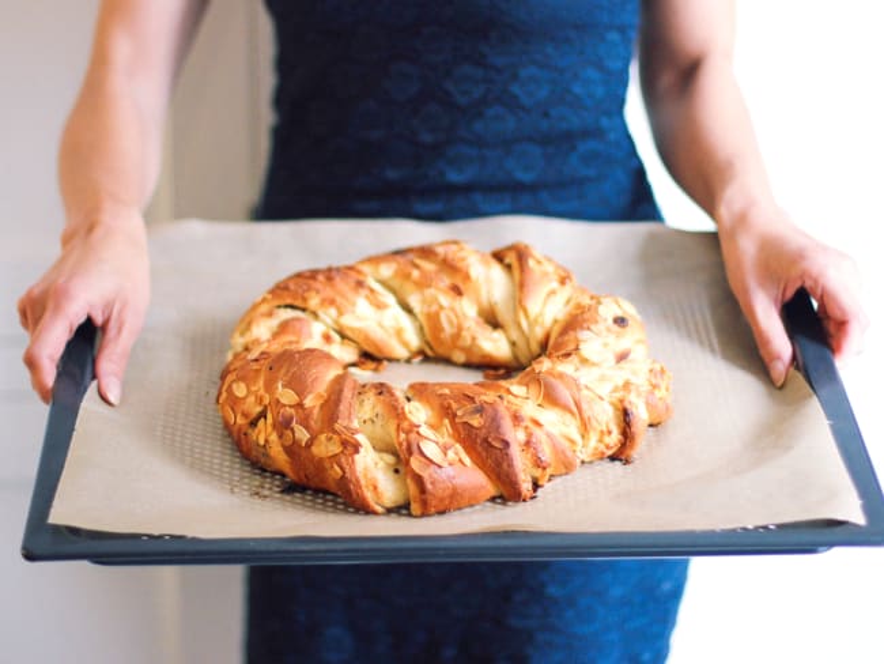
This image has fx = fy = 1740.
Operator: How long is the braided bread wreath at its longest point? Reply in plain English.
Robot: Approximately 23.1 centimetres.
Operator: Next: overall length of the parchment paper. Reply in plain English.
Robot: Looks like 38.6 centimetres.
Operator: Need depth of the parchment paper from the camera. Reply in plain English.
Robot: I'd estimate 86.3 centimetres.
